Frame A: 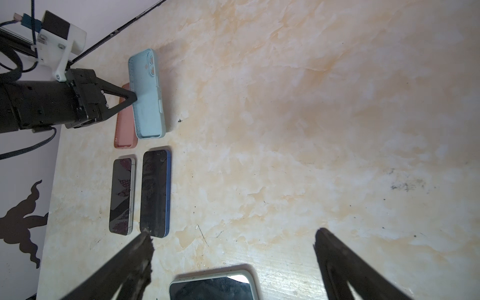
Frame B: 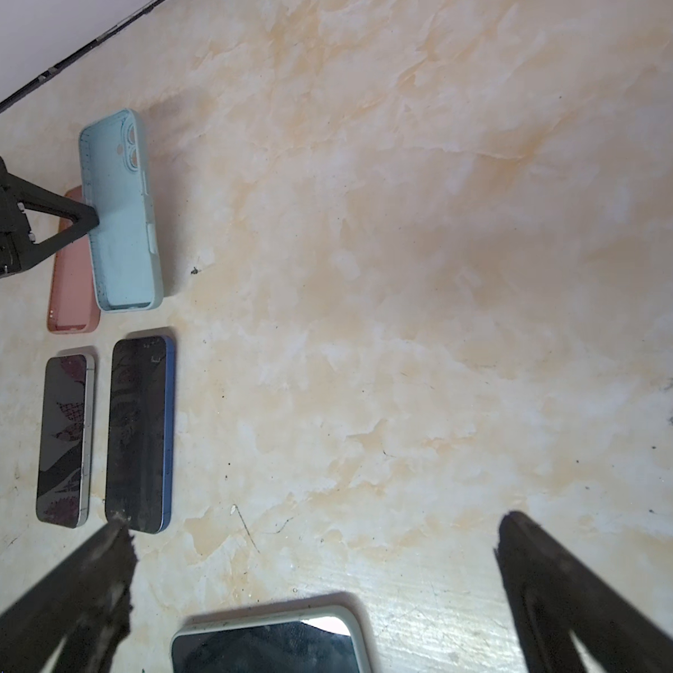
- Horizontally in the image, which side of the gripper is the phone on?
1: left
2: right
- 1
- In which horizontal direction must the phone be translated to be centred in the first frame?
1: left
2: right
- 2
